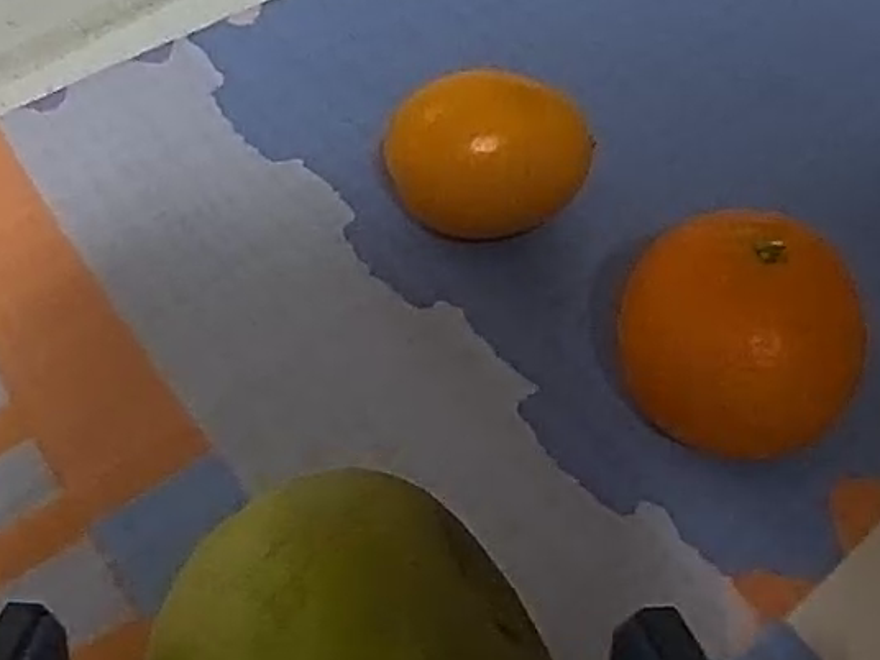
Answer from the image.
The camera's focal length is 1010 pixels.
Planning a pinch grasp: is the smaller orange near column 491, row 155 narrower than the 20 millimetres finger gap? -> No
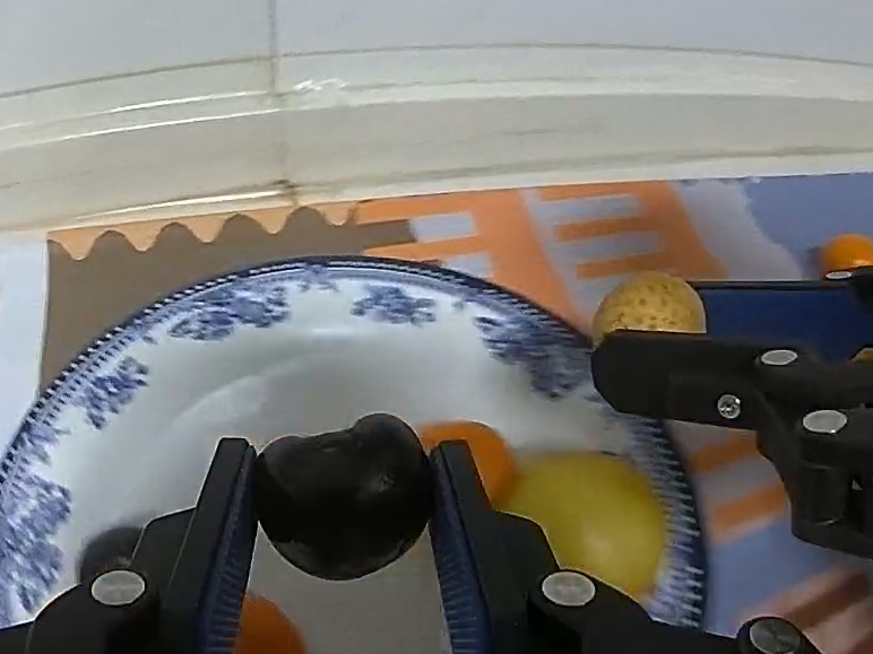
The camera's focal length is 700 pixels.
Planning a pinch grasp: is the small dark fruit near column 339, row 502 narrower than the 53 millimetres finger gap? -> Yes
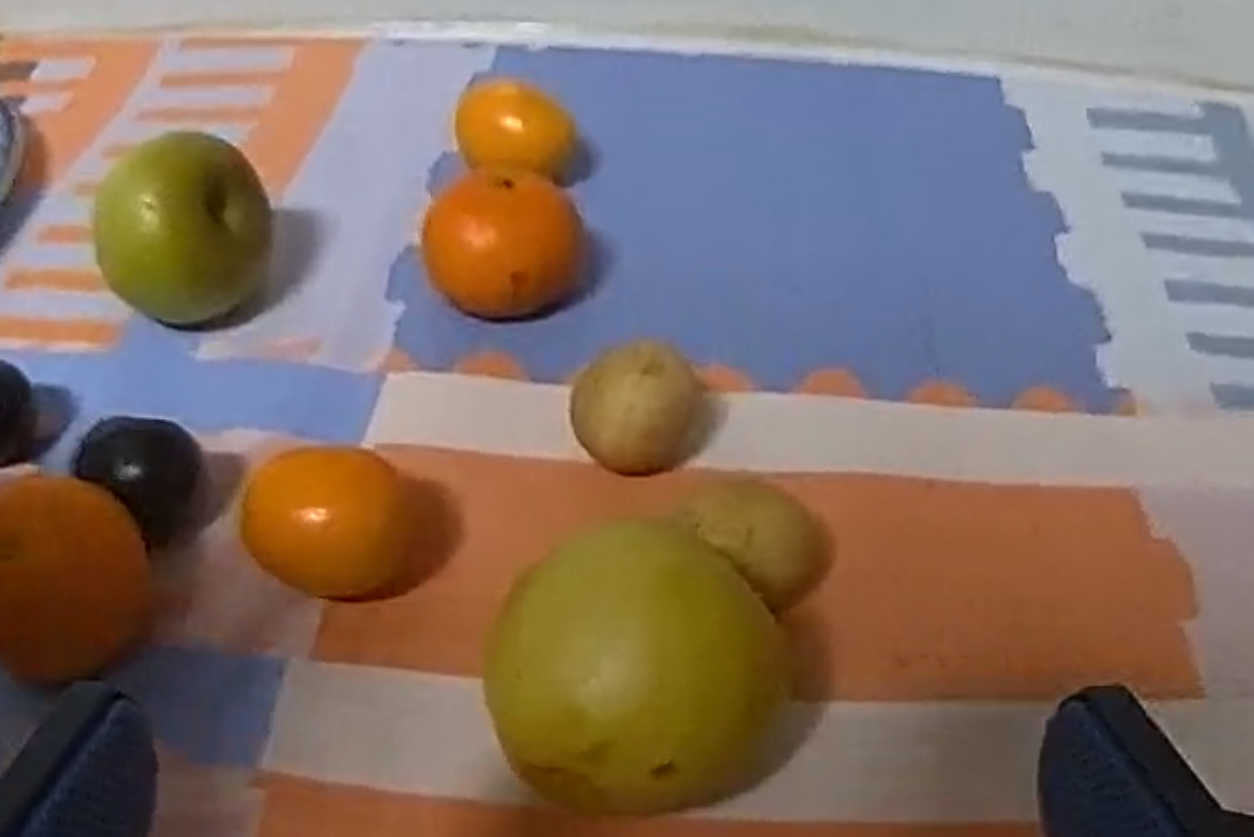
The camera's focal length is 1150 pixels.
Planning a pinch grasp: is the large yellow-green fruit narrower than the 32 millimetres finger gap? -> No
